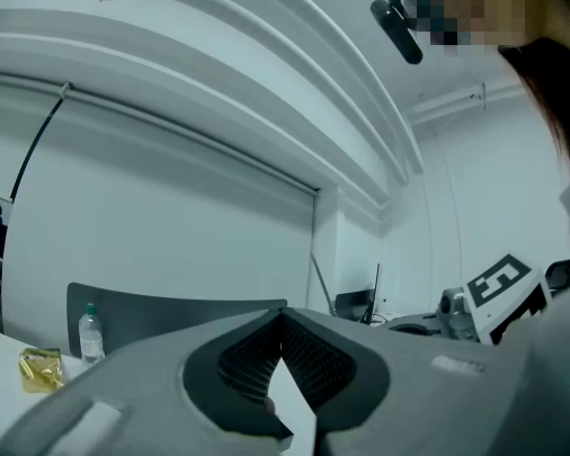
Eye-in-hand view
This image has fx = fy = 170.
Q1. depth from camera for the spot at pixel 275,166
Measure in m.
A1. roughly 1.135 meters

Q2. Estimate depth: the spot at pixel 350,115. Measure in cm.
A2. roughly 88.0 centimeters

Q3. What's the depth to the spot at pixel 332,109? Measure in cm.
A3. roughly 123.5 centimeters

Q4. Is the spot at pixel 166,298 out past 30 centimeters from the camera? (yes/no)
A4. yes

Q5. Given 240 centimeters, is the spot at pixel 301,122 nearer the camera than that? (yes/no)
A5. yes

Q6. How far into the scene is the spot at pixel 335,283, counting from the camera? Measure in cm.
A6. roughly 111.7 centimeters

